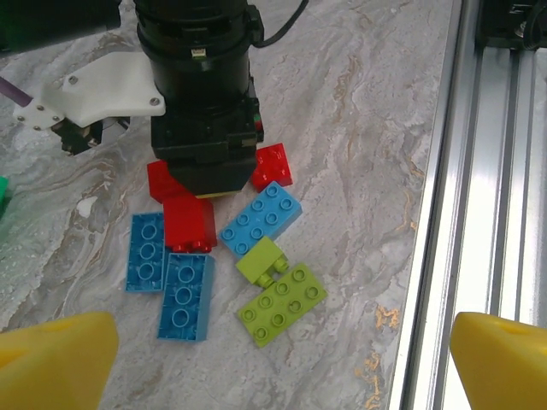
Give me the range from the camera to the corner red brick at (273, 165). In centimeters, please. 27.8 cm.
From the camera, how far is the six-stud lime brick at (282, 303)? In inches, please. 9.8 in.
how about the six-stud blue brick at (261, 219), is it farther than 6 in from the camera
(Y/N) Y.
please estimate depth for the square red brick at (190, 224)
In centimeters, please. 26.0 cm.
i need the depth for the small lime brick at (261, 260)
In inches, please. 9.5 in.
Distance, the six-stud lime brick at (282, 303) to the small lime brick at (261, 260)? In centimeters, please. 3.8 cm.
